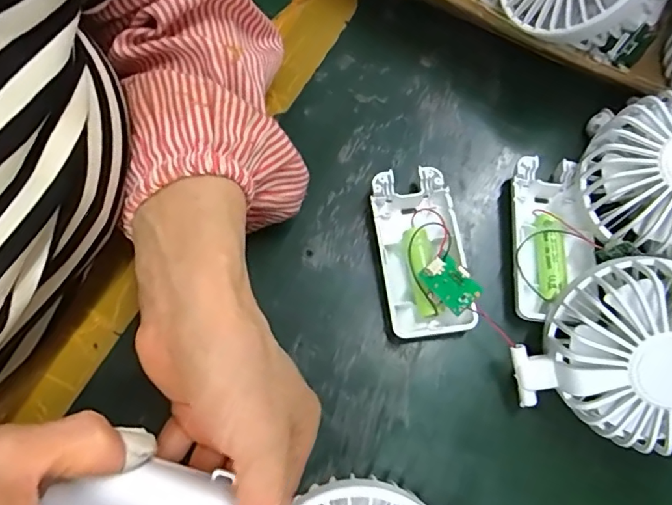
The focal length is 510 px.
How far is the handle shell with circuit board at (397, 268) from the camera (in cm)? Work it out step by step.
Opposite edges: (419, 166), (447, 333)
Real size ~ 9.2 cm
Size in the image = sqrt((447 - 419)**2 + (333 - 166)**2) = 169 px
Depth = focal length * real size / size in the image = 510 * 9.2 / 169 = 27.8 cm
